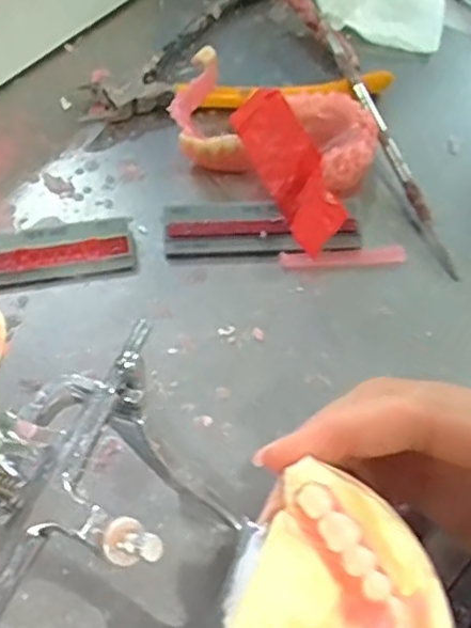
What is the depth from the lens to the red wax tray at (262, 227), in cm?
27.9
